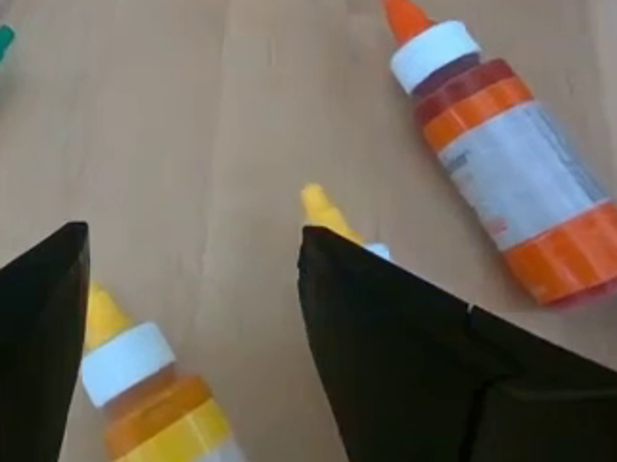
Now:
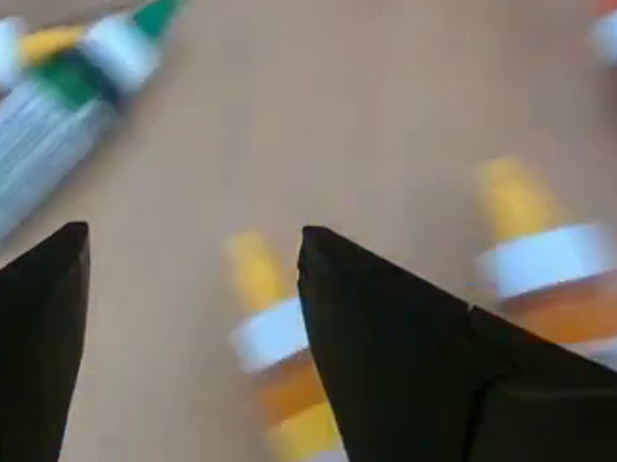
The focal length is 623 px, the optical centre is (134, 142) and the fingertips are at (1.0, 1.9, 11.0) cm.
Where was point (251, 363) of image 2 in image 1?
[99, 396]
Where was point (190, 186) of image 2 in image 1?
[27, 225]
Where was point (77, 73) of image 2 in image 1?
out of view
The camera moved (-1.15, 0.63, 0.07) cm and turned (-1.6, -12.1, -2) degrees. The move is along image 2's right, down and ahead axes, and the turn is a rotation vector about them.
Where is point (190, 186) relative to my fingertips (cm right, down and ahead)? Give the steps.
Match in image 1: (27, 225)
Lens distortion: small
With the camera's turn undone = (27, 225) rotated by (1.6, 12.1, 2) degrees = (157, 205)
Parallax in x = 157 − 190 = -33 px
Pixels from centre = 157 − 134 = 23 px
Depth = (focal length × move right − pixels from centre × move ahead) ÷ parallax = (623 × (-1.15) − 23 × 0.07) ÷ (-33) = (-716.45 − 1.61) ÷ (-33) = -718.06 ÷ (-33) = 21.8 cm
Right of the camera = (x − centre x) × depth ÷ focal length = (190 − 134) × 21.8 ÷ 623 = 2.0 cm
Down from the camera = (y − centre y) × depth ÷ focal length = (186 − 142) × 21.8 ÷ 623 = 1.5 cm
From the fingertips = (right, down, depth) − fingertips = (2.0, 1.5, 21.8) − (1.0, 1.9, 11.0) = (1.0, -0.4, 10.8) cm
Between the fingers? no
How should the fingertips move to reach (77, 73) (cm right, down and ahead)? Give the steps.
Match in image 1: out of view, so can't triangulate
Depth ≈ 21.4 cm
Right of the camera = (x − centre x) × depth ÷ focal length = (77 − 134) × 21.4 ÷ 623 = -2.0 cm
Down from the camera = (y − centre y) × depth ÷ focal length = (73 − 142) × 21.4 ÷ 623 = -2.4 cm
From the fingertips = (right, down, depth) − fingertips = (-2.0, -2.4, 21.4) − (1.0, 1.9, 11.0) = (-3.0, -4.3, 10.4) cm
Between the fingers? no
